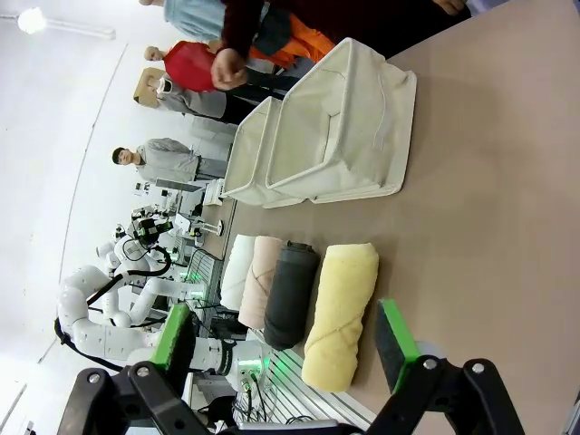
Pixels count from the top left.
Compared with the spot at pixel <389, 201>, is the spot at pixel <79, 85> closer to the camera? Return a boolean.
false
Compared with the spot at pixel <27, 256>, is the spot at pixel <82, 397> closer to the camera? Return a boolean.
true
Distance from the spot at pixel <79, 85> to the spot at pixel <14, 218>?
around 6.6 ft
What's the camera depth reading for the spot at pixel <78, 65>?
around 11.8 ft
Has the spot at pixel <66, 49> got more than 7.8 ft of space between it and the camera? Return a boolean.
true
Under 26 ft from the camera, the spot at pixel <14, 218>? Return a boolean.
true
